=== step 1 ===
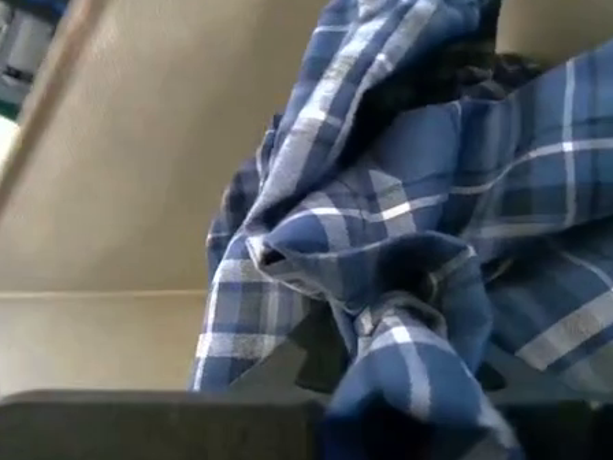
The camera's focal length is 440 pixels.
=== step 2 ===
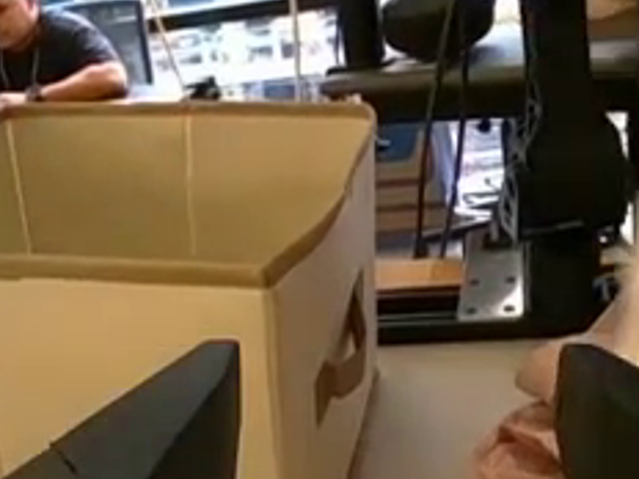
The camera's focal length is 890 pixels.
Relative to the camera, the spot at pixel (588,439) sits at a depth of 0.093 meters.
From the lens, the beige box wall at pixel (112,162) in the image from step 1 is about 0.231 meters away.
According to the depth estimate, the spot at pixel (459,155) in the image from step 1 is 0.088 meters from the camera.
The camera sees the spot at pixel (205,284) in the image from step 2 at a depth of 0.369 meters.
